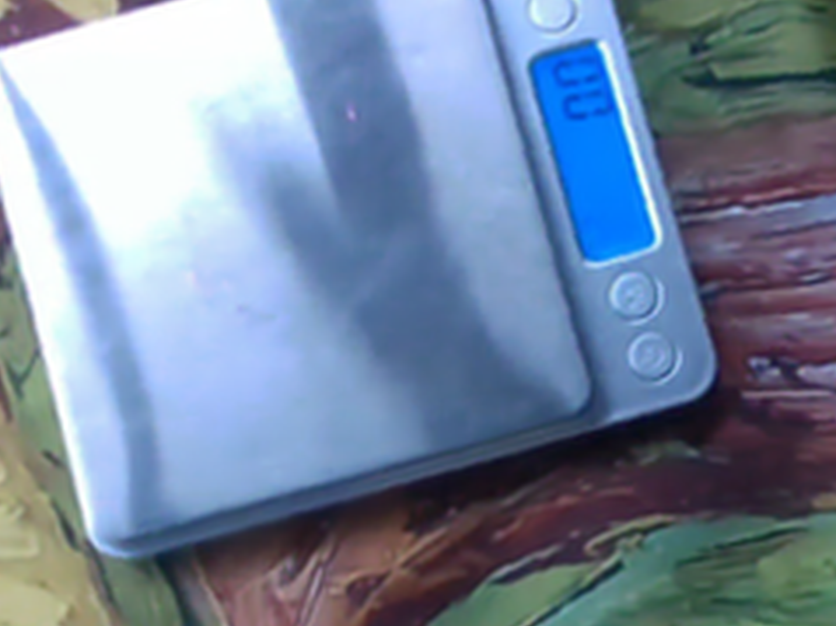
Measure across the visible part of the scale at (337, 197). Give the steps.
Real span ~ 12.4 cm
Opposite edges: (36, 315), (648, 139)
Span in the image = sqrt((648 - 36)**2 + (315 - 139)**2) = 637 px
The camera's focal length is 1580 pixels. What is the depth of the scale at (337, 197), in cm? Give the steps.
Depth = focal length * real span / span in the image = 1580 * 12.4 / 637 = 30.8 cm
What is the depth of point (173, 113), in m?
0.311
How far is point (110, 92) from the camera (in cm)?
31.2
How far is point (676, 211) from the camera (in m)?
0.314
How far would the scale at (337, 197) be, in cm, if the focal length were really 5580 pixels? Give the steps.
Depth = focal length * real span / span in the image = 5580 * 12.4 / 637 = 108.6 cm
